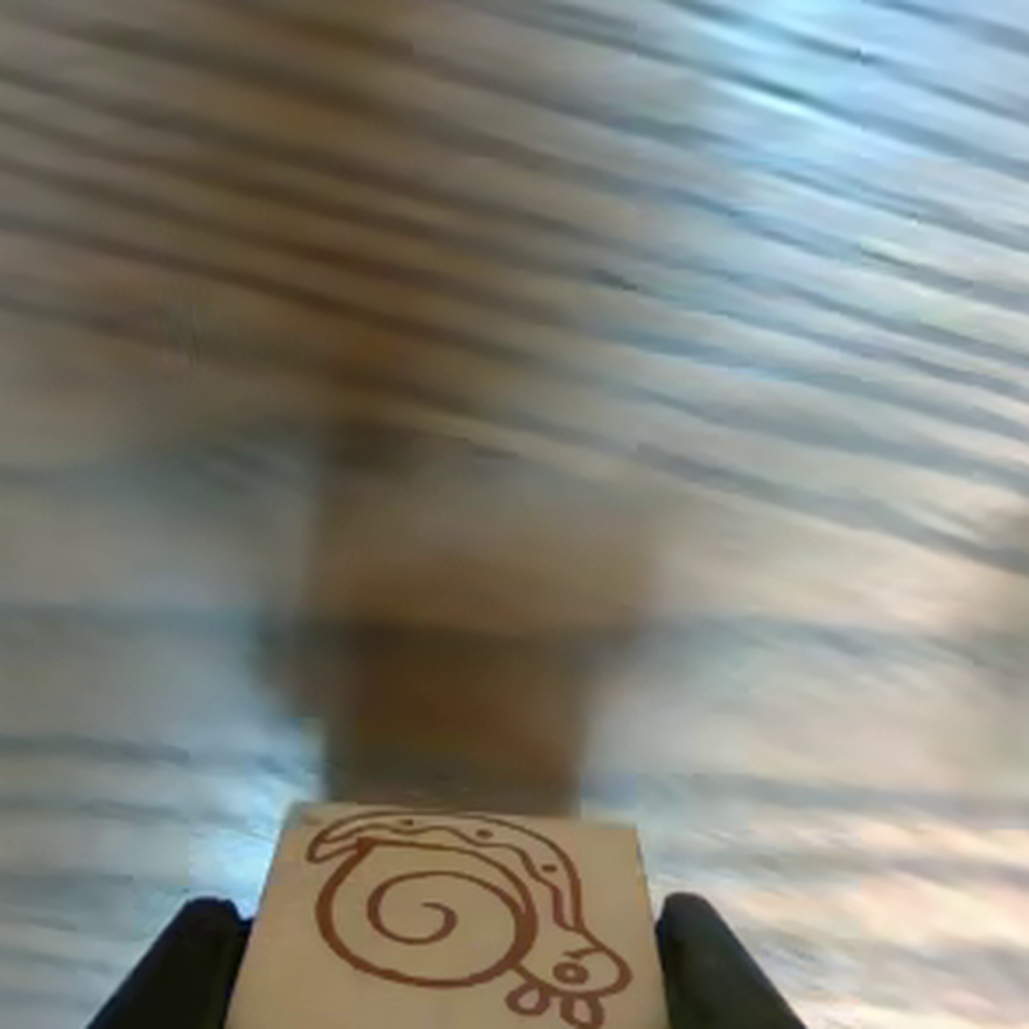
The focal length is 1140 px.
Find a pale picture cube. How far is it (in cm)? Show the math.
Location: (449, 1020)
Opposite edges: (236, 999), (663, 999)
Size in the image = 663 - 236 = 427 px
Physical size ≈ 2.9 cm
Depth = focal length * physical size / size in the image = 1140 * 2.9 / 427 = 7.7 cm
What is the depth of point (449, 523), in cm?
10.6
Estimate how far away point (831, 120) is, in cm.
9.2
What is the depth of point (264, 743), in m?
0.115
